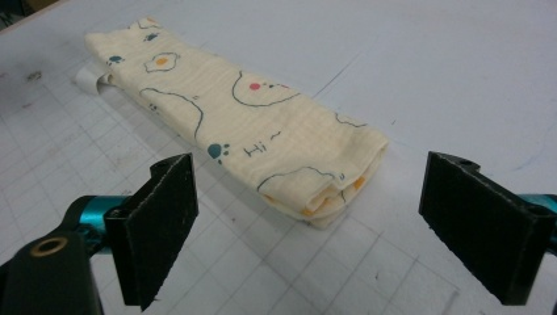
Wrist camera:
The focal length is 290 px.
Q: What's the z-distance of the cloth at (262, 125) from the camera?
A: About 180 millimetres.
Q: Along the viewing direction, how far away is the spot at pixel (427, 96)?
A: Looks like 195 millimetres.
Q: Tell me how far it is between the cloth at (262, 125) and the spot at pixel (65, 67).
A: I'd say 275 millimetres.
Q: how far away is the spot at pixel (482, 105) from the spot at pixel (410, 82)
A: Best guess: 48 millimetres.
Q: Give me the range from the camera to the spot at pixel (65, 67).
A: Maybe 315 millimetres.
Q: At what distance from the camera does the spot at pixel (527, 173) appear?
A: Looks like 150 millimetres.
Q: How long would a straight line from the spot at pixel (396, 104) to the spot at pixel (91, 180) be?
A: Estimated: 223 millimetres.
